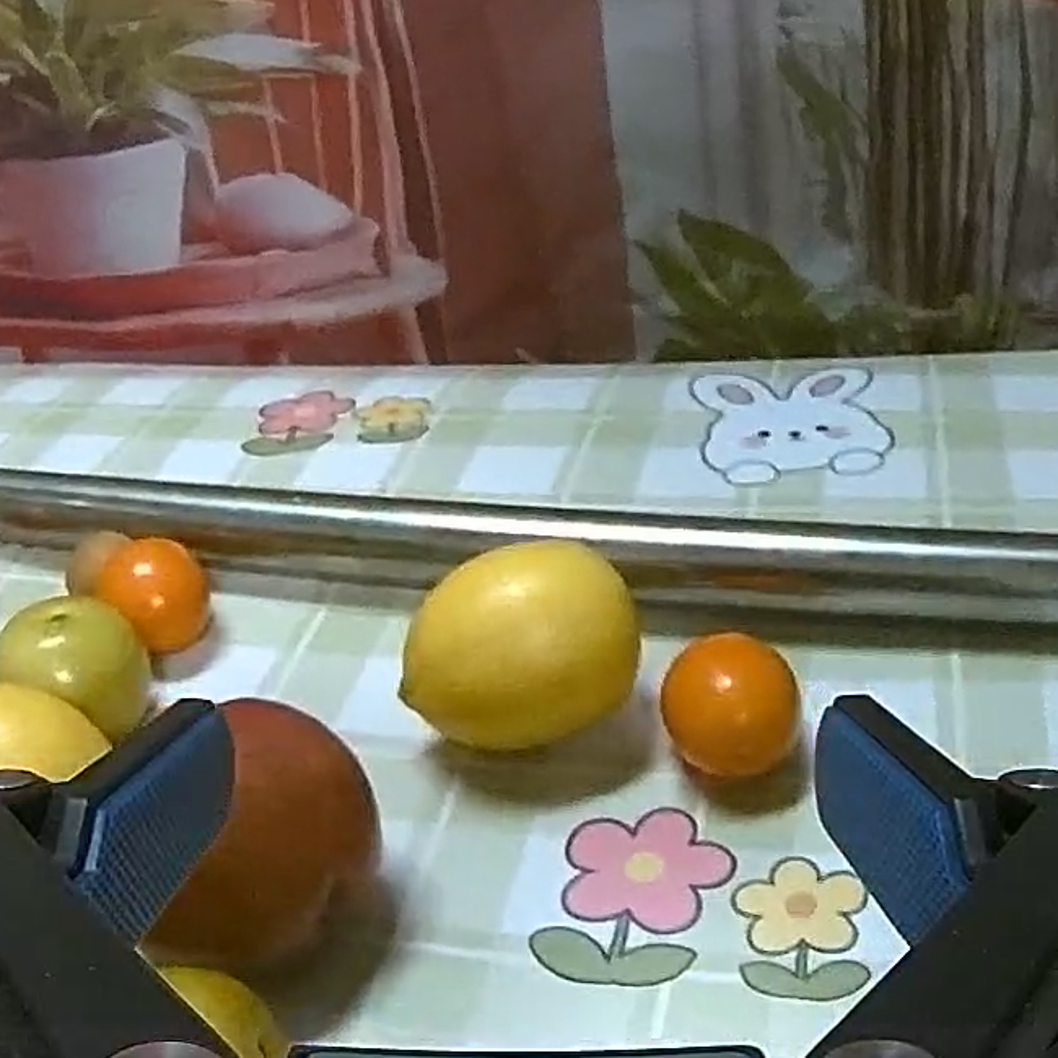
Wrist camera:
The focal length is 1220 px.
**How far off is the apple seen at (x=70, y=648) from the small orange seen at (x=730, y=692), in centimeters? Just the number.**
18.4

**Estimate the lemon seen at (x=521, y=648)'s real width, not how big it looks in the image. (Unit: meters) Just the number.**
0.061

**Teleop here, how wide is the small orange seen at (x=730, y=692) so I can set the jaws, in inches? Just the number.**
1.4

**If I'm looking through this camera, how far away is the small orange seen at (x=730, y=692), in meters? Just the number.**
0.297

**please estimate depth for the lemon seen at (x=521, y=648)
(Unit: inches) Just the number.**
12.0

